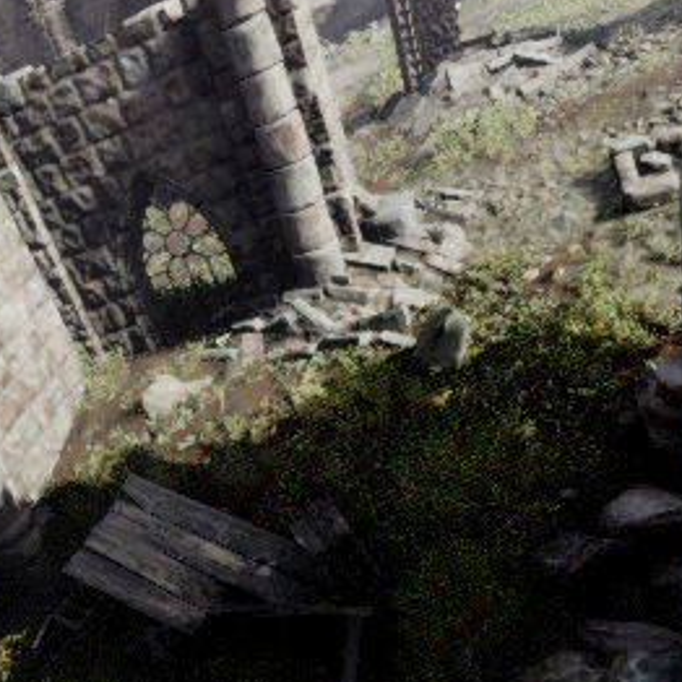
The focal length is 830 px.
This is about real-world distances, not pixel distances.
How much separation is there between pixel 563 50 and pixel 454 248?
19.4 feet

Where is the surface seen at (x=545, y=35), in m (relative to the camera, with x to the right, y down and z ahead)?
(3.51, -5.39, 18.07)

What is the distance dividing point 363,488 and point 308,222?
175 inches

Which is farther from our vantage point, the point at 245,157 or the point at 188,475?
the point at 245,157

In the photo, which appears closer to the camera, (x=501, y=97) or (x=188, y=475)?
(x=188, y=475)

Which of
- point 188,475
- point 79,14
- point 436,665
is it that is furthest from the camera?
point 79,14

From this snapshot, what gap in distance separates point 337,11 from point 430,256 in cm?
2149

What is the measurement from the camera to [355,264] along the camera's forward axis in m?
13.1

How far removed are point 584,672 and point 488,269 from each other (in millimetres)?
6827

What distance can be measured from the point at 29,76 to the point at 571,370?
855cm

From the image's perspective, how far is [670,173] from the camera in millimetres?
12694

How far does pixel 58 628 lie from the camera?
374 inches

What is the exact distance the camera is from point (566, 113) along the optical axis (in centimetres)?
1561

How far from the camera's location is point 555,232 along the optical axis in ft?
42.3

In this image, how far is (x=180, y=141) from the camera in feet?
42.0

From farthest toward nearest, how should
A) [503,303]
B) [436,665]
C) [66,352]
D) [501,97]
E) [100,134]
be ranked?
[501,97] → [66,352] → [100,134] → [503,303] → [436,665]

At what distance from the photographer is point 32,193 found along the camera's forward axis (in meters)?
13.2

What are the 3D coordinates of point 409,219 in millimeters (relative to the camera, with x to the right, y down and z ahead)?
(871, -1618, 13134)

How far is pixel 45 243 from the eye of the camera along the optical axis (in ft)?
43.7

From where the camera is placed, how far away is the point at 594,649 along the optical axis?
6.75 meters

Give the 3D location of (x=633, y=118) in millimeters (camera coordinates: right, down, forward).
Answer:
(4171, -3105, 14641)

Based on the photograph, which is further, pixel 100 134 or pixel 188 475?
pixel 100 134

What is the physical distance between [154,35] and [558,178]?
247 inches
